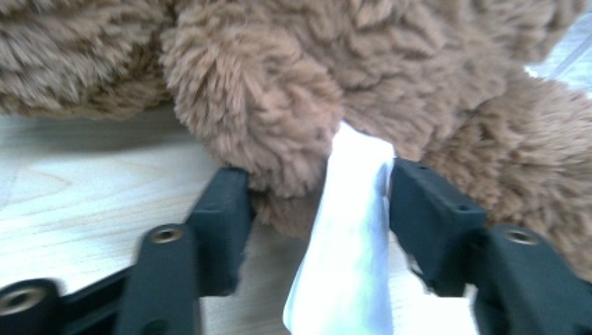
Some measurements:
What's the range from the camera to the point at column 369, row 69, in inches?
3.9
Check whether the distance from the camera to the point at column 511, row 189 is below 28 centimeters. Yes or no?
Yes
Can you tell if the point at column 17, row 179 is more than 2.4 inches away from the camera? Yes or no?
Yes
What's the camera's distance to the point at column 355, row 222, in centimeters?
8.9
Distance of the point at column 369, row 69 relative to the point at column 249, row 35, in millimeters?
40
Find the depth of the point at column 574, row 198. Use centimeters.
11.0
